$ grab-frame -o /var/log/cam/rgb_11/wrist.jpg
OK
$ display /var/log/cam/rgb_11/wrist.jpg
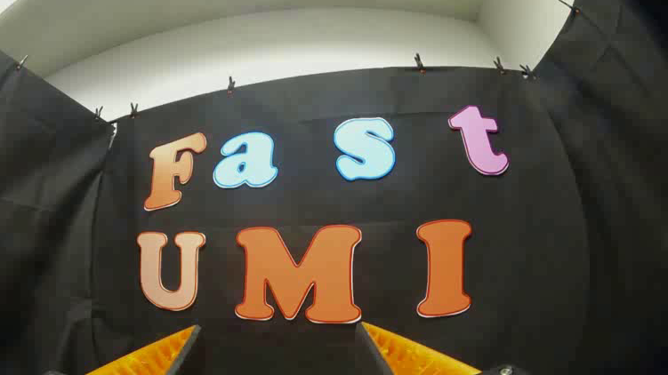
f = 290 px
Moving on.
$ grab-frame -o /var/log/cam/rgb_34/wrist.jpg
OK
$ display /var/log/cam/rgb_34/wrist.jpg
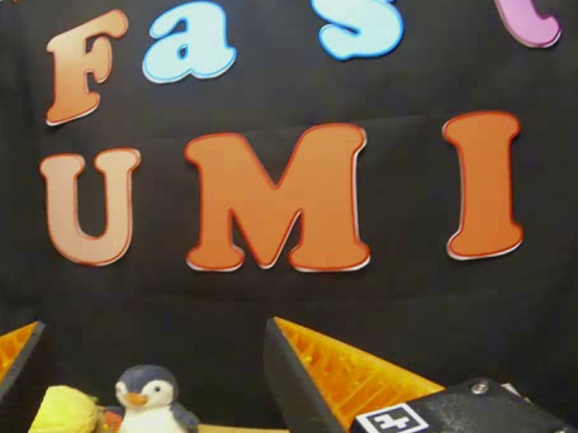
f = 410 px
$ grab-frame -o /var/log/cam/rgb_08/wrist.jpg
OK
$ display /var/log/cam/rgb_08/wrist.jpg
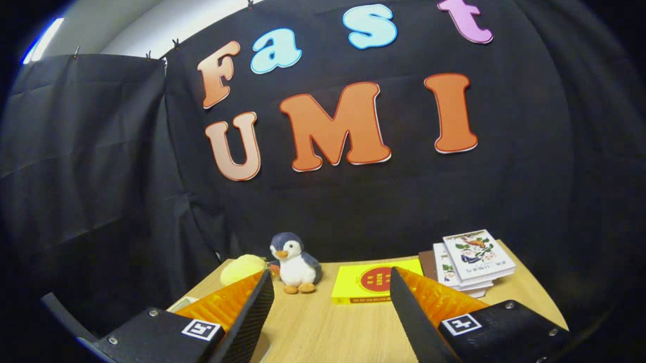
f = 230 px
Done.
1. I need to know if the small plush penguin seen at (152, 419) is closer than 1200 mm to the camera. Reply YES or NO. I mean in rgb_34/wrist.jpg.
YES
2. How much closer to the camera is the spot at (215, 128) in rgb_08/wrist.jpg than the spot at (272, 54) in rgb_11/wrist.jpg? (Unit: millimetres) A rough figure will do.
543 mm
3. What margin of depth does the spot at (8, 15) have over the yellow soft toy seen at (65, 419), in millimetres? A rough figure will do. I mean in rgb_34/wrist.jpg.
485 mm
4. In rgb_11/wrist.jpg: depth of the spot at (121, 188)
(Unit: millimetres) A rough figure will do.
1017 mm
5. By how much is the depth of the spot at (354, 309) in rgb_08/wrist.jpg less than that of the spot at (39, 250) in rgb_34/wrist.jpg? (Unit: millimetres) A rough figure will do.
440 mm
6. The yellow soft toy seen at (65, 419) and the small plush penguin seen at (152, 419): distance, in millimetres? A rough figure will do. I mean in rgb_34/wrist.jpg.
149 mm
